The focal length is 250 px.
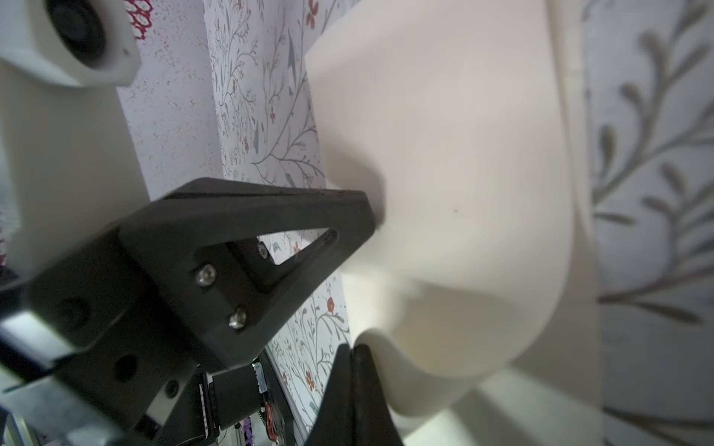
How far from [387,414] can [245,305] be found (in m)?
0.07

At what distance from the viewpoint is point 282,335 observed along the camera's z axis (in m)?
0.27

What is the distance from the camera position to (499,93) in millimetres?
56

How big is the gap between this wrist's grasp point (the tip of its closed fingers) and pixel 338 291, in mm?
51

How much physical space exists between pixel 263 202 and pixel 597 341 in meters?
0.10

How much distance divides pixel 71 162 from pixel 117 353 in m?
0.06

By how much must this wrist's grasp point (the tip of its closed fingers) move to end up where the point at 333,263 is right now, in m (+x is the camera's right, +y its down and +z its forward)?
(-0.008, -0.033, 0.005)

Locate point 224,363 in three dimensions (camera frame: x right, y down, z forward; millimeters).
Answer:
(-52, 54, 97)

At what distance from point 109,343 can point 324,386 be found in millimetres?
147

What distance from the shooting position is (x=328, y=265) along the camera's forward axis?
0.10 m

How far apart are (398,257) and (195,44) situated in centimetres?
61.0

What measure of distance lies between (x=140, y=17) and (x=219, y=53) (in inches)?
9.26

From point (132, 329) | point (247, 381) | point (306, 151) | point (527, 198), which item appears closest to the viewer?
point (527, 198)

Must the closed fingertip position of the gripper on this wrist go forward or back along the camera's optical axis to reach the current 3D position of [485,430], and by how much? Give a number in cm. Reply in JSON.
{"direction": "back", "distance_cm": 2.0}

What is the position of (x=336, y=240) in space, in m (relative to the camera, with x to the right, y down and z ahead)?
(-0.007, 0.008, 0.096)

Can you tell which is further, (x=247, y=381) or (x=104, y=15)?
(x=247, y=381)

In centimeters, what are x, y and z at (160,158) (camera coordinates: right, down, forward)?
(-38.8, -10.8, 49.2)

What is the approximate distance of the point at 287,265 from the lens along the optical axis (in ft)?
0.38

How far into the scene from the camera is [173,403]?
9.0 cm

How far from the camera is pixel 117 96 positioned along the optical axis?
0.10m

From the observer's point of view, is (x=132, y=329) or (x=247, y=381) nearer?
(x=132, y=329)

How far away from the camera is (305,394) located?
223mm

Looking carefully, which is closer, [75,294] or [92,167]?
[75,294]

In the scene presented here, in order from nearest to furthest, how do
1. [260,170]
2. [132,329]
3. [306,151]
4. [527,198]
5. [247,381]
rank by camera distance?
[527,198] → [132,329] → [306,151] → [260,170] → [247,381]

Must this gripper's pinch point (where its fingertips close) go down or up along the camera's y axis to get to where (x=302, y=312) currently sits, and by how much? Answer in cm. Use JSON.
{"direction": "down", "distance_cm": 2.2}

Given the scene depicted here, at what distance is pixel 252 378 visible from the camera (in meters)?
0.32

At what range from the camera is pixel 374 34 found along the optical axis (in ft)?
0.28
